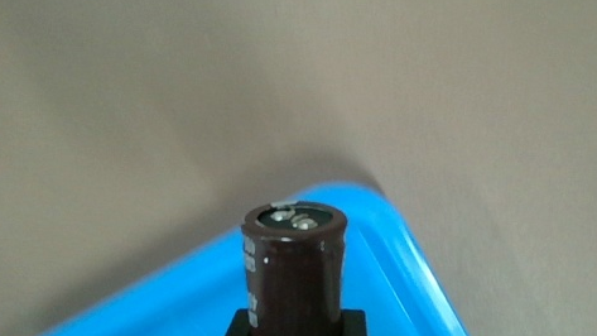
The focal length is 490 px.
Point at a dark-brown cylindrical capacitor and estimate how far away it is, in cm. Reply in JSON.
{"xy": [293, 240], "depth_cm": 12.1}
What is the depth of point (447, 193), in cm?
26.8
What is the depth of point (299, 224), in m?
0.13
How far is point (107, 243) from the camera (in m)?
0.28
